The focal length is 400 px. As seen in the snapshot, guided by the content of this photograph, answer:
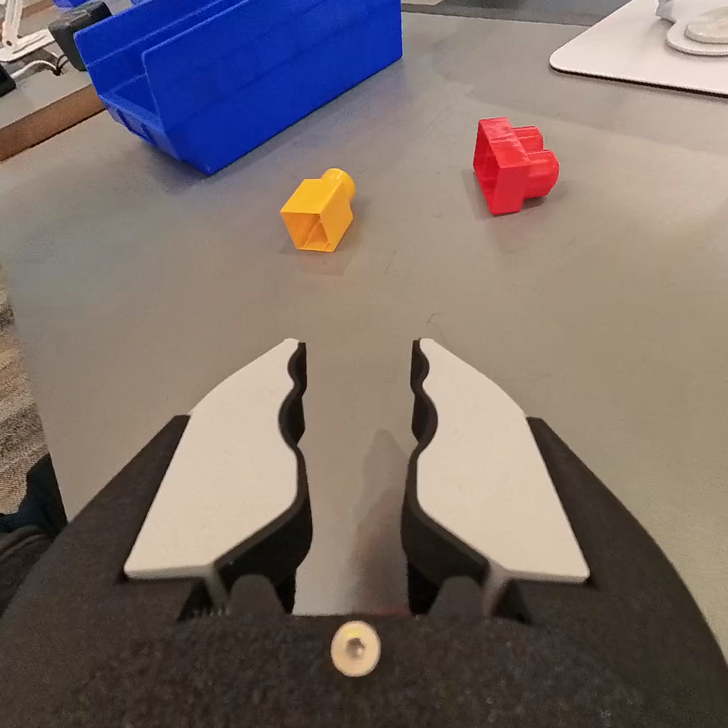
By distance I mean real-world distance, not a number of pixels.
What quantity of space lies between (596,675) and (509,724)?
13mm

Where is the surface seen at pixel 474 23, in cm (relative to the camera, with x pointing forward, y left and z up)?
(47.3, -12.7, 39.3)

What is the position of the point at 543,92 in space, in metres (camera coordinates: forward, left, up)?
(0.347, -0.152, 0.231)

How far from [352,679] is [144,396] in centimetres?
23.3

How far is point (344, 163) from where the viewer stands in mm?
351

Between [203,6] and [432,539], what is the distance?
643 mm

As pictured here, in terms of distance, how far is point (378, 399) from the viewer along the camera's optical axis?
7.93 inches

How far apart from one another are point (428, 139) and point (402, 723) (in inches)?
14.99

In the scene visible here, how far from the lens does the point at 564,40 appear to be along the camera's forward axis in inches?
15.55

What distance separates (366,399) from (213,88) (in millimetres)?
322

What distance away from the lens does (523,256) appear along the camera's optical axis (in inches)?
9.37

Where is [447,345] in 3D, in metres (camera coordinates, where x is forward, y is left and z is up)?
(0.212, -0.044, 0.010)

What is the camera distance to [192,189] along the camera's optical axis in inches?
15.15

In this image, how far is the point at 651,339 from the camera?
18.8 cm

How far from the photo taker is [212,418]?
91mm

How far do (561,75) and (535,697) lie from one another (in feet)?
1.478

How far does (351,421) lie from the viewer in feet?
0.647

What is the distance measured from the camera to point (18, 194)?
47.5 cm
